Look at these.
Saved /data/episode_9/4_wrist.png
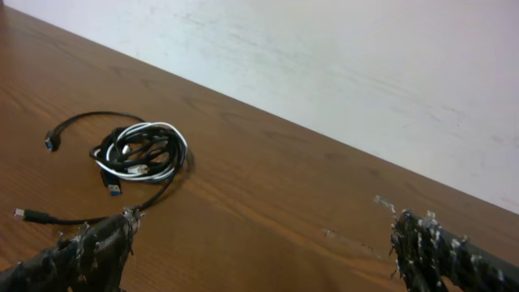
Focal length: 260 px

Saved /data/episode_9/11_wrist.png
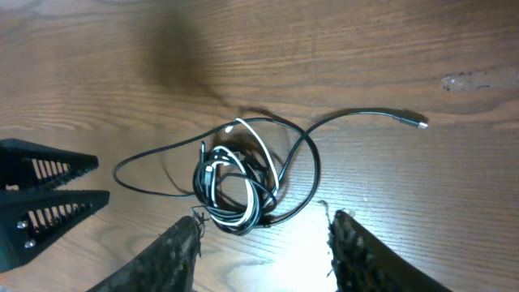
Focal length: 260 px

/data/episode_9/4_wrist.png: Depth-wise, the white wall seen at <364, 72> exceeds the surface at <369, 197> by 89 mm.
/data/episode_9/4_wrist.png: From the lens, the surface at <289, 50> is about 570 mm away.
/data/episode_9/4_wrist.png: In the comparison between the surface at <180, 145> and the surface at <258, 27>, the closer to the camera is the surface at <180, 145>.
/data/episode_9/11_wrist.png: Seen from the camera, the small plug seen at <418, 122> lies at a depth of 265 mm.
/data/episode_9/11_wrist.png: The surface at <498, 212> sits 244 mm from the camera.
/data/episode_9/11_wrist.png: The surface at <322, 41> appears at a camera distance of 303 mm.
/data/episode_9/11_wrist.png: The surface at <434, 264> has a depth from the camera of 270 mm.
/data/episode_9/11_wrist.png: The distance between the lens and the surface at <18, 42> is 596 mm.
